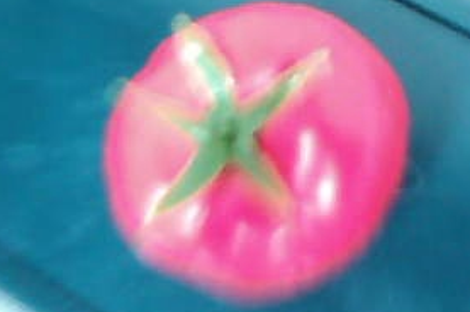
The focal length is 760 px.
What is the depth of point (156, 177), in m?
0.188
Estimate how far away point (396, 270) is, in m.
0.237
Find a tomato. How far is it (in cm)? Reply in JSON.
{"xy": [257, 136], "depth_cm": 18.3}
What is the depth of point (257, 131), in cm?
18.2
